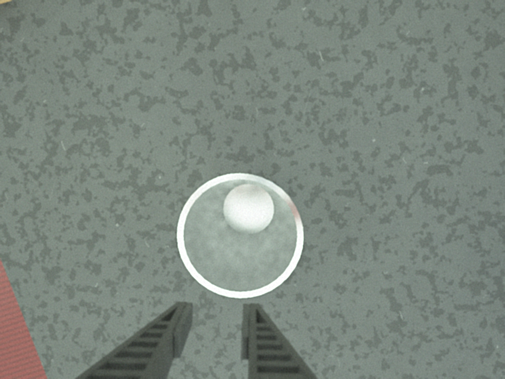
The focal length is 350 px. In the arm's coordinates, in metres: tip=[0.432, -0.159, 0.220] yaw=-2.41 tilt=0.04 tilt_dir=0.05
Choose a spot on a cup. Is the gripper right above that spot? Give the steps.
Cup: at (240, 235)
Spot straight below the gripper: (247, 215)
Error right in the picture ~ -0.005 m
Error up in the picture ~ -0.016 m
Picture right, in the arm's axes = (cos(yaw), sin(yaw)) = (cos(-2.41), sin(-2.41)) = (-0.744, -0.668)
Picture up, in the arm's axes = (-sin(yaw), cos(yaw)) = (0.668, -0.744)
Move = error right * picture right + error up * picture up = -0.005 * (-0.744, -0.668) + (-0.016) * (0.668, -0.744) = (-0.007, 0.015) m
Target = tip + move = (0.432, -0.159) + (-0.007, 0.015) = (0.425, -0.144) m
Distance to move = sqrt((-0.007)**2 + 0.015**2) = 0.017 m
Lined up (within 0.02 m)? 0.017 < 0.02, so yes
